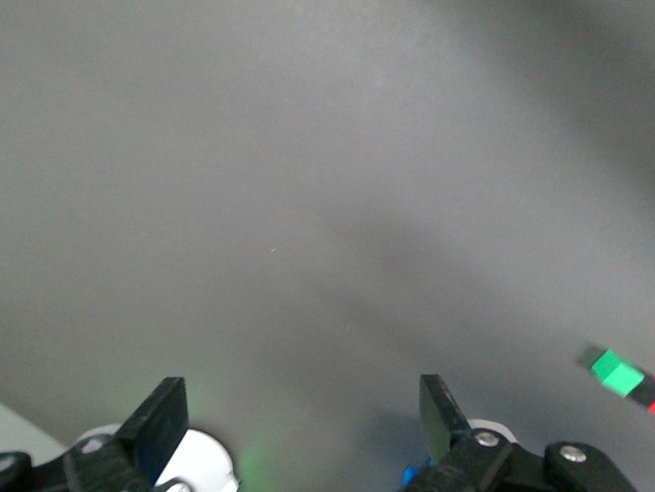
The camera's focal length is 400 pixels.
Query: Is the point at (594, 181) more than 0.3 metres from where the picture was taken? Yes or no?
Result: yes
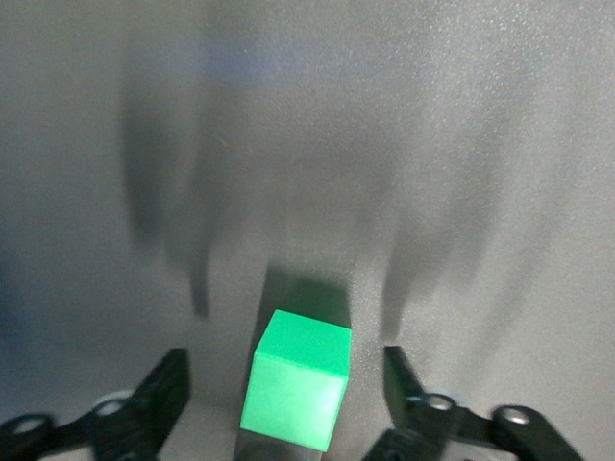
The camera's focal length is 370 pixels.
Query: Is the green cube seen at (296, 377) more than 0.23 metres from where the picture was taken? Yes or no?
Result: no
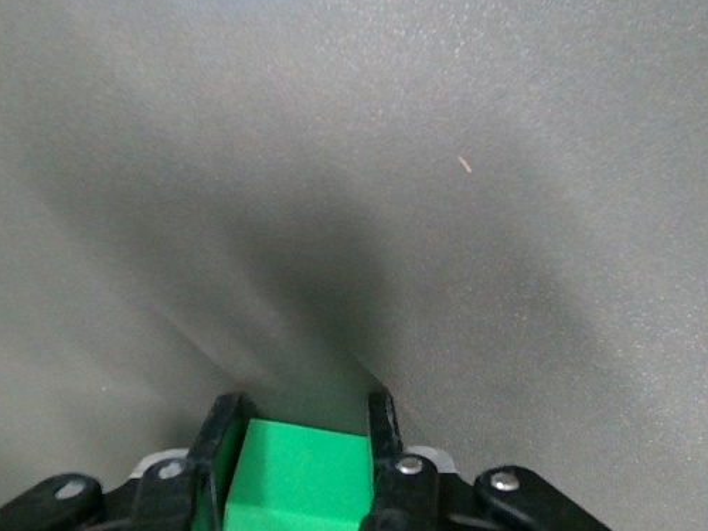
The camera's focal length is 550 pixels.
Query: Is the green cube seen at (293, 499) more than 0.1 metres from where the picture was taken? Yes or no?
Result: yes
